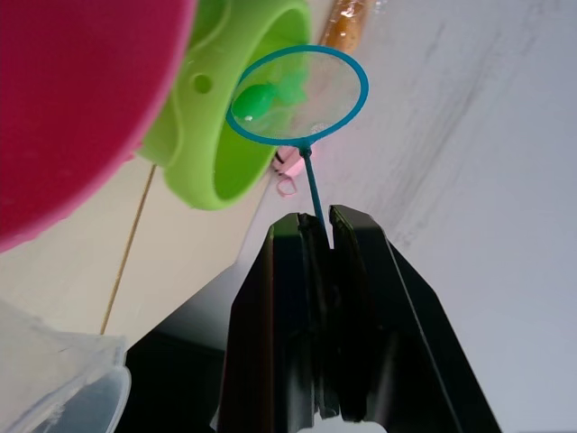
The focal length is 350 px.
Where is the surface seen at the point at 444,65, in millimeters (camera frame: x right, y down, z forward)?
(257, -245, 580)

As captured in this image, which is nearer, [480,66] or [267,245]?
[267,245]

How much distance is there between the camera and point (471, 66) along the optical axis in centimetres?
57.2

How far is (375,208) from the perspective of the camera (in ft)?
2.183

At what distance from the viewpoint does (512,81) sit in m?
0.565

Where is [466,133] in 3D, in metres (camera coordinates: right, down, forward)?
(0.301, -0.135, 0.598)

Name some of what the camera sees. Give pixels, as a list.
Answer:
- green fish (255,98)
- net (297,96)

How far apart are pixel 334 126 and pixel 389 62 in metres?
0.479

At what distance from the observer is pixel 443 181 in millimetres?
624

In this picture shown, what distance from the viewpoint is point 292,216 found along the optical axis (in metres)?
0.082

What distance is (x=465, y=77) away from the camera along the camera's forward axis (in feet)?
1.895

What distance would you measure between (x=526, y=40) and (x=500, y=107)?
0.104 metres

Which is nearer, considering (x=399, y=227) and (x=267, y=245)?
(x=267, y=245)

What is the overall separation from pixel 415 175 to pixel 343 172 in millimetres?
127

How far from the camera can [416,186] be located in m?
0.637

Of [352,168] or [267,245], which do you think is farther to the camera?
[352,168]

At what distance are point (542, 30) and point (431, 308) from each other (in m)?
0.669

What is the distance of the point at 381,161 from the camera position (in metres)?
0.639
